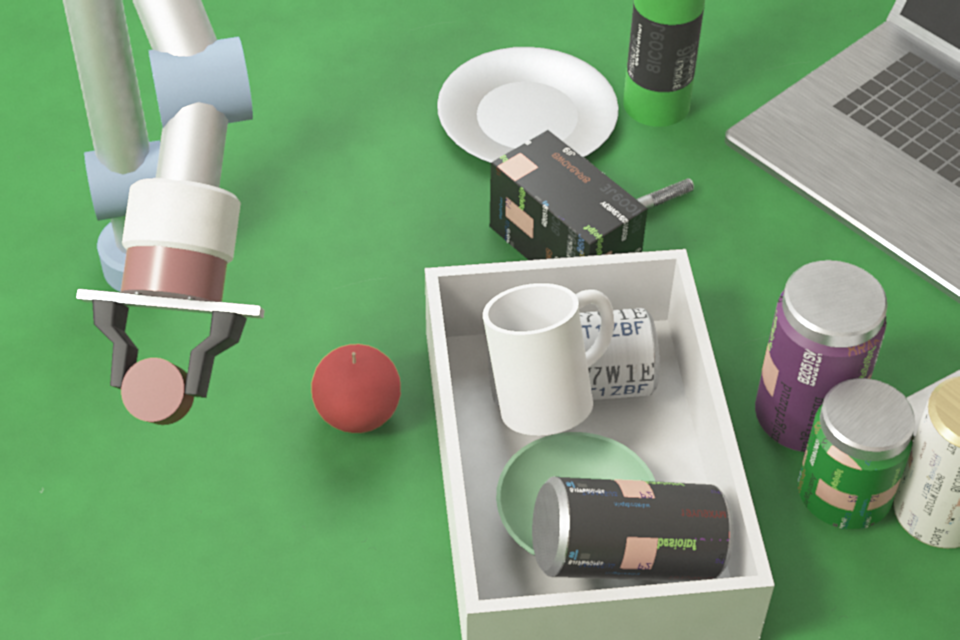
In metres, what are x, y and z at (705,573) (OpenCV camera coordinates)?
(0.150, 0.169, 1.095)

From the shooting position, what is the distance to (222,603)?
3.730ft

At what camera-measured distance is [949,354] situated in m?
1.291

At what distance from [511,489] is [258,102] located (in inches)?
19.14

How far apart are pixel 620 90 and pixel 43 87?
1.712ft

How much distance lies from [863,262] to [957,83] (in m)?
0.240

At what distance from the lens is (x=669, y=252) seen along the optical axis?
1257 millimetres

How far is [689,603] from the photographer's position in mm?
1070

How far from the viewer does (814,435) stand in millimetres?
1145

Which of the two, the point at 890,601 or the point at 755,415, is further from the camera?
the point at 755,415

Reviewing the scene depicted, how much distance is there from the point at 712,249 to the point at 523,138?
0.659 ft

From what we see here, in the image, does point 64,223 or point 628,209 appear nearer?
point 628,209

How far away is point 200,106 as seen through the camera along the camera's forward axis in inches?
40.66

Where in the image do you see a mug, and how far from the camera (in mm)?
(544, 358), 1118 mm

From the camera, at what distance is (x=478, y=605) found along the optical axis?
1052 millimetres

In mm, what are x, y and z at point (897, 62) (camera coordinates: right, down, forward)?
(381, -235, 1501)

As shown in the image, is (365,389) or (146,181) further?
(365,389)

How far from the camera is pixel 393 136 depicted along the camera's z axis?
144.8 centimetres
